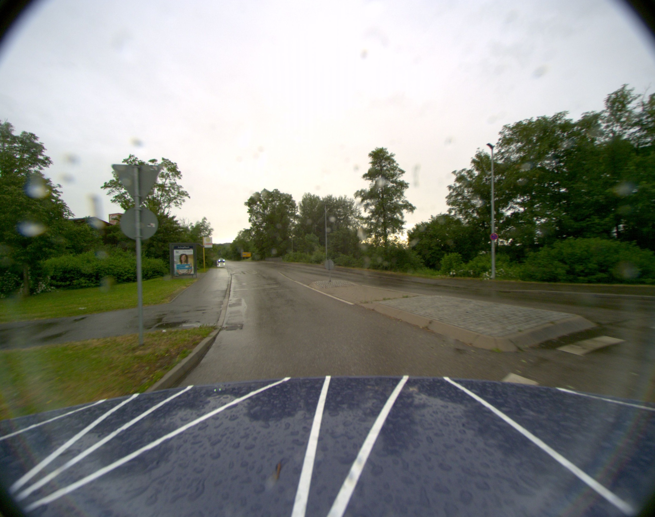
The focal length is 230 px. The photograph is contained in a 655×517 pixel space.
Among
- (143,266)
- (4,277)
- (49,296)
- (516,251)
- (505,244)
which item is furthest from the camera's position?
(505,244)

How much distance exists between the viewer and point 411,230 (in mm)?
25958

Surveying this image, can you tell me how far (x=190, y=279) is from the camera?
51.7 ft

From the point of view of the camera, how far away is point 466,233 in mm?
20616

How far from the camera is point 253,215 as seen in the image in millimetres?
62314

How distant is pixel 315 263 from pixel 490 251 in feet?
69.6

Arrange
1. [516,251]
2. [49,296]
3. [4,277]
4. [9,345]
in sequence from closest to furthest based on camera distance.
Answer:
[9,345]
[4,277]
[49,296]
[516,251]

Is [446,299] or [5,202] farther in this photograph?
[5,202]

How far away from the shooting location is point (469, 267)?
15886 mm

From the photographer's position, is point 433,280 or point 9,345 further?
point 433,280

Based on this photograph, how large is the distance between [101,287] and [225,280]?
25.9 ft

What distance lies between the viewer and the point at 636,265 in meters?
9.95

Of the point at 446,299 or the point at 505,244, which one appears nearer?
the point at 446,299

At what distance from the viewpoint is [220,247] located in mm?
35039

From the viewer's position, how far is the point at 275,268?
29.1 meters

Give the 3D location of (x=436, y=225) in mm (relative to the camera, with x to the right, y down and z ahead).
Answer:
(10383, -3439, 22168)

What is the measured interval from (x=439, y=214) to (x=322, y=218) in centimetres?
3658

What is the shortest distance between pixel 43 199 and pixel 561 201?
31.6 meters

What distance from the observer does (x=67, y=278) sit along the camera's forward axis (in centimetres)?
1387

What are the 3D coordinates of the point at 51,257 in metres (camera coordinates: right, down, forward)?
(-12.80, -0.16, 10.60)

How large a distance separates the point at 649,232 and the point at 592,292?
819 cm

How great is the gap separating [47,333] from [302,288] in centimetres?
869

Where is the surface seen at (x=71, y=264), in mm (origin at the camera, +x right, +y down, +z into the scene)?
(-15942, 239, 14225)
